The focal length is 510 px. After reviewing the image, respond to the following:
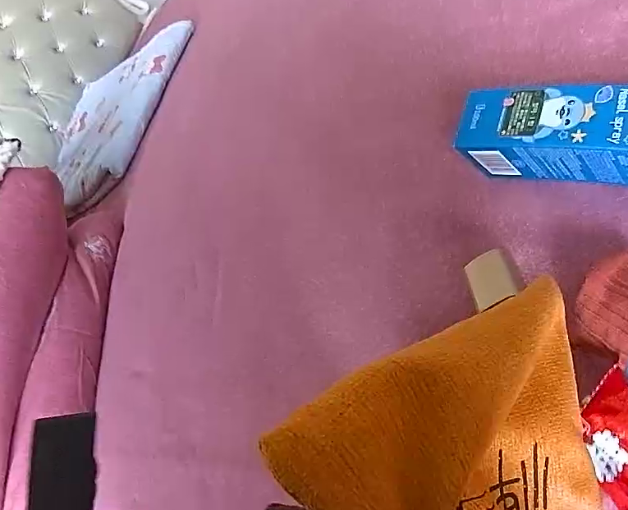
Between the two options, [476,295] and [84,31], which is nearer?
[476,295]

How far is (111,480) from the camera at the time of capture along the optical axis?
1.963 ft

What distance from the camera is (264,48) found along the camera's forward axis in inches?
28.90

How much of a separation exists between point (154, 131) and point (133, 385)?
558mm

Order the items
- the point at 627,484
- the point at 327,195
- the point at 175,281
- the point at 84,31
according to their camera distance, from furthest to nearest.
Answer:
the point at 84,31, the point at 175,281, the point at 327,195, the point at 627,484

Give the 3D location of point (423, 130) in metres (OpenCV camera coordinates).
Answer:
(0.085, -0.104, 0.401)

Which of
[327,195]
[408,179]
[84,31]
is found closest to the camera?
[408,179]

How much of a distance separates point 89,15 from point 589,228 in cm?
172.8

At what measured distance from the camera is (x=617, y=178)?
0.253m

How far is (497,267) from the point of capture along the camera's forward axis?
0.274m

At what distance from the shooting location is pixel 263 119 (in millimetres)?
621

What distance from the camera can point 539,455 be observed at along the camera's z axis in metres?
0.115

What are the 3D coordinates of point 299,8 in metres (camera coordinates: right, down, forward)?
(-0.037, -0.385, 0.718)

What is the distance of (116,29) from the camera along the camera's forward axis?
152.4 centimetres

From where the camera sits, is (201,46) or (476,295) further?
(201,46)

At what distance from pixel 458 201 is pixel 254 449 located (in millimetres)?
260

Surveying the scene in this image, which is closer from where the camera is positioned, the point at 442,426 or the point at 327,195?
the point at 442,426

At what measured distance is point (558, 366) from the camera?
125 mm

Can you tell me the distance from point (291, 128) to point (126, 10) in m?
1.430

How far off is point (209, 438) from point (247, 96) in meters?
0.464

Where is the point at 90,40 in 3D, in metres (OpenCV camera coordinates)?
(-0.744, -0.737, 1.444)

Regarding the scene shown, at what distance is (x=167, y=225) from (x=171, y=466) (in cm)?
35.0

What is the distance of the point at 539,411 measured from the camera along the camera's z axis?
119mm
